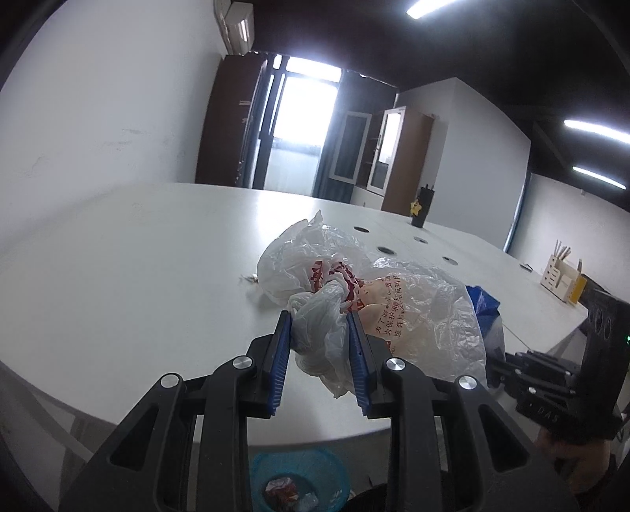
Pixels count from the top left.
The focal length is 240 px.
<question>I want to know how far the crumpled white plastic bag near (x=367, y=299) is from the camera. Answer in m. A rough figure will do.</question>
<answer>0.12</answer>
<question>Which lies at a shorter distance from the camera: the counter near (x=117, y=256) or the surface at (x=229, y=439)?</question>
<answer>surface at (x=229, y=439)</answer>
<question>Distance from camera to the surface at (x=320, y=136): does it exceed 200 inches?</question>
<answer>No</answer>
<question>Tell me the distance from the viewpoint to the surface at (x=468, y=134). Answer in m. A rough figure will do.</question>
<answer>2.00</answer>
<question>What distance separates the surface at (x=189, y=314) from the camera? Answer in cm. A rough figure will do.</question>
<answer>28</answer>
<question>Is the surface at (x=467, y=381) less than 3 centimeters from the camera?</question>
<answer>No</answer>
